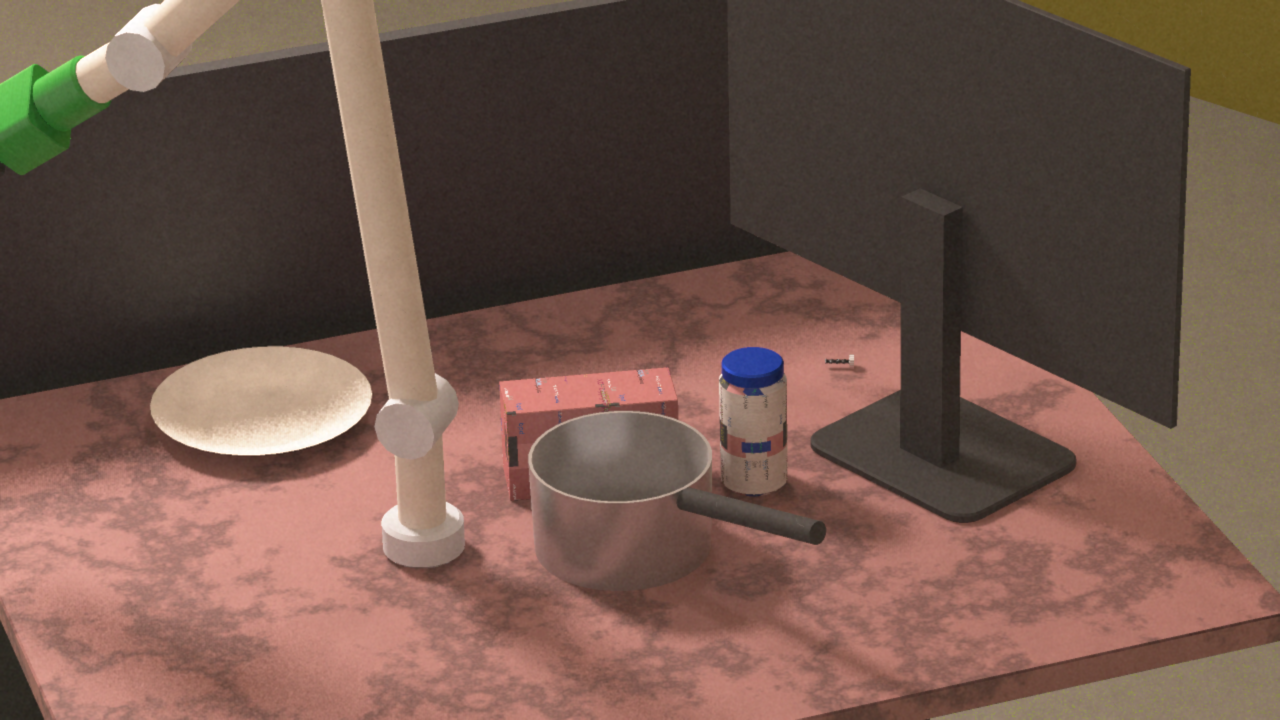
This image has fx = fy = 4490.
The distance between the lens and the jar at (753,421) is 13.8 feet.
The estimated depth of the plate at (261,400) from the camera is 14.5 feet.
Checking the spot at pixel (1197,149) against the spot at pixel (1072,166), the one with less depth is the spot at pixel (1072,166).
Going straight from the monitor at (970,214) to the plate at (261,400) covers 2.5 feet.
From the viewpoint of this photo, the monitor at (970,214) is 13.6 feet away.
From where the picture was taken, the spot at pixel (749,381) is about 13.8 feet away.
